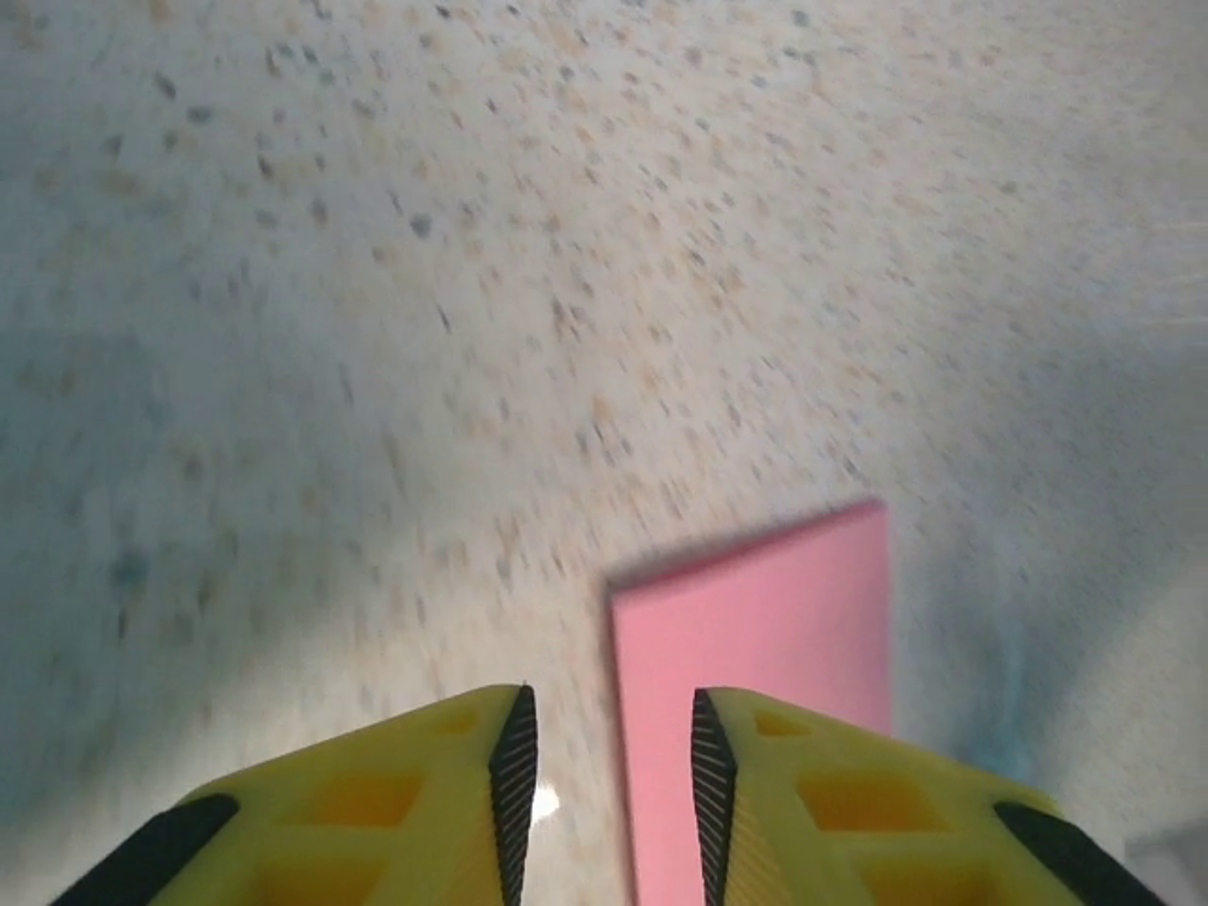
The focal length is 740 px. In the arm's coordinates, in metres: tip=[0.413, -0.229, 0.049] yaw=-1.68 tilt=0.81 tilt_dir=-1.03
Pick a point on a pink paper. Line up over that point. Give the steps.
Pink paper: at (782, 618)
Spot straight below the gripper: (473, 655)
Error right in the image ≈ 0.080 m
Error up in the image ≈ -0.006 m (measured parallel to the ground, though from here the point appears above the landing spot)
Image right, in the arm's axes = (cos(yaw), sin(yaw)) = (cos(-1.68), sin(-1.68)) = (-0.109, -0.994)
Image up, in the arm's axes = (-sin(yaw), cos(yaw)) = (0.994, -0.109)
Move = error right × image right + error up × image up = 0.080 × (-0.109, -0.994) + (-0.006) × (0.994, -0.109) = (-0.015, -0.079) m
Goal = tip + move = (0.413, -0.229) + (-0.015, -0.079) = (0.398, -0.308) m
Length of the move = √((-0.015)² + (-0.079)²) = 0.080 m
Already lined up (within 0.02 m)? 0.080 ≥ 0.02, so no
